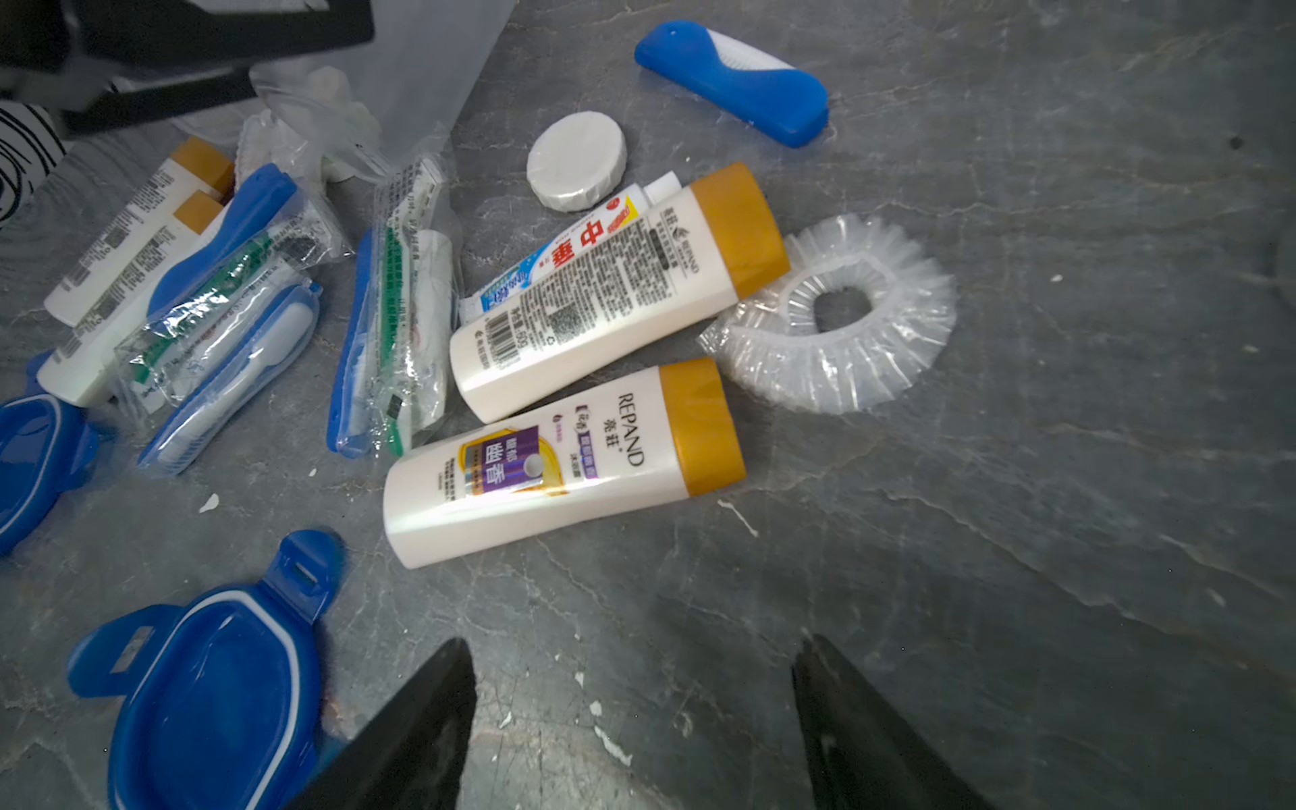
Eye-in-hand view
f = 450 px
Camera-wise, the blue case near <776, 99> or the tan cap near <709, 453>, which is closer?
The tan cap
Planning a pinch grasp: is the tan cap near <709, 453> narrower than the 1.7 inches finger gap? True or false?
True
How far is the tan cap near <709, 453> located from the blue case near <776, 99>? Round it.
6 inches
